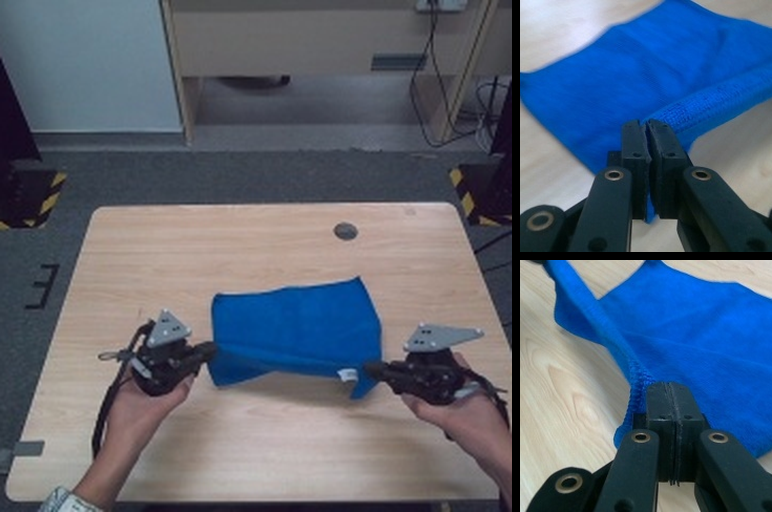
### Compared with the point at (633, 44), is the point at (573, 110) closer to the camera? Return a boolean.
True

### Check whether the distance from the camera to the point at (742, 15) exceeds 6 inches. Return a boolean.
True

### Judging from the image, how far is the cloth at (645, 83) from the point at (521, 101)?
~5.0 inches

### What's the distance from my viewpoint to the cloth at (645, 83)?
~9.8 inches

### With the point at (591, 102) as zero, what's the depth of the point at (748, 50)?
~3.7 inches

